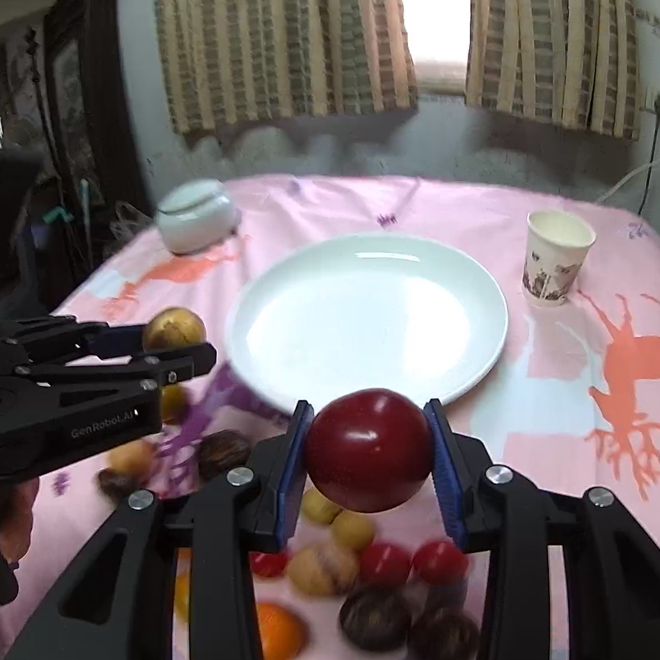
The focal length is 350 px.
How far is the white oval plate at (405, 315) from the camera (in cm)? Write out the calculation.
Real span: about 25.3 cm
Edge pixels: (225, 329), (507, 313)
Span in the image = sqrt((507 - 225)^2 + (329 - 313)^2) = 282 px
Depth = focal length * real span / span in the image = 350 * 25.3 / 282 = 31.4 cm
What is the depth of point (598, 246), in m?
0.399
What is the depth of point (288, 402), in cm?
24.5
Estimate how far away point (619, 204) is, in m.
0.795
